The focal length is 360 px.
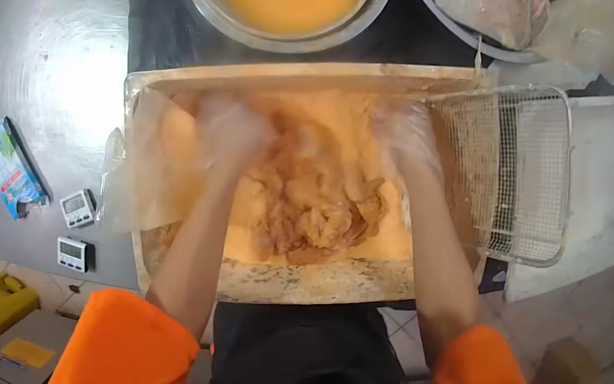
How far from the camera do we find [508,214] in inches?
18.37

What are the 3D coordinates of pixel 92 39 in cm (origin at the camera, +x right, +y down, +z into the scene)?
(-40.3, -28.6, 54.2)

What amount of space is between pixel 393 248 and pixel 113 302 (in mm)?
451

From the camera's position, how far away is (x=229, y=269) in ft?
1.816

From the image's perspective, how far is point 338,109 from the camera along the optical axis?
1.860 ft

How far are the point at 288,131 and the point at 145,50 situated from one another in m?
0.298

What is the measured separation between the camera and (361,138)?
58.1 centimetres

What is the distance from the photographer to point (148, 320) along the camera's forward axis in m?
0.328

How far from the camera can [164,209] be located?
0.492 metres

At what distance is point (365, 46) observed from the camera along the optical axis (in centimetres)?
57.6

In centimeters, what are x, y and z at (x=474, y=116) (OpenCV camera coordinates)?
(25.9, -10.4, 49.1)

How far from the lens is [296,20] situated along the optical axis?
50.7 centimetres

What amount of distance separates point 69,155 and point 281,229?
44.1 centimetres

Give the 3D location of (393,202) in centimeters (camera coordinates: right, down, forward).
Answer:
(15.1, 2.1, 60.9)

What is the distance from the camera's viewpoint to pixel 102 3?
525 millimetres

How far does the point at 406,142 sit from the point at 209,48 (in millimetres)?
362

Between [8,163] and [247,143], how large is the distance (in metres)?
0.554
